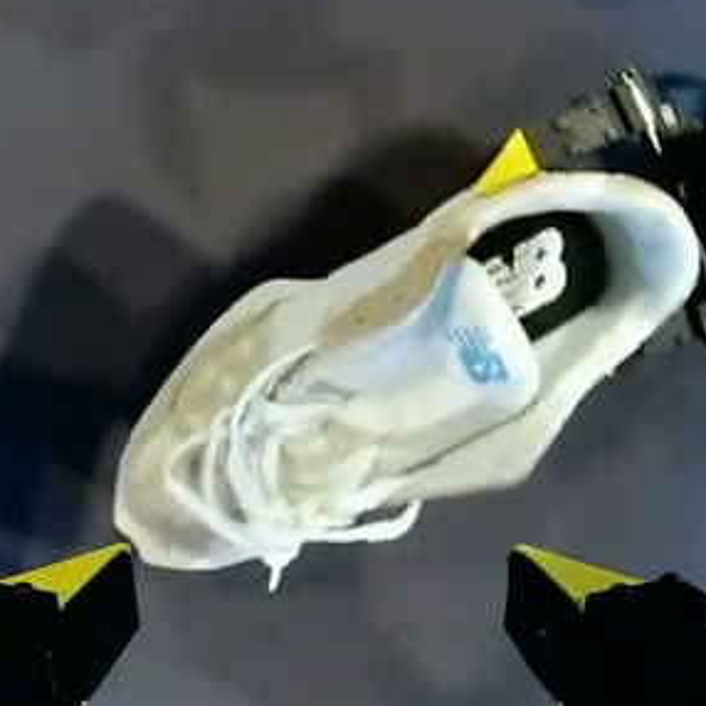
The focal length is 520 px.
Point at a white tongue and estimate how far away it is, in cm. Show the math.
Pixel: (430, 381)
Edges: (354, 428), (514, 317)
Span in the image = √((514 - 354)² + (428 - 317)²) = 195 px
Physical span ≈ 7.2 cm
Depth = focal length · physical span / span in the image = 520 · 7.2 / 195 = 19.2 cm
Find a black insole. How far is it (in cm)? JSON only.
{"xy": [544, 260], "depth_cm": 22.5}
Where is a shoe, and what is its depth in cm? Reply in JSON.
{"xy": [373, 388], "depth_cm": 19.1}
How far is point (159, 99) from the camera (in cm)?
24.7
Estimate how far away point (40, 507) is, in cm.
29.0
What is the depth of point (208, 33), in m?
0.241
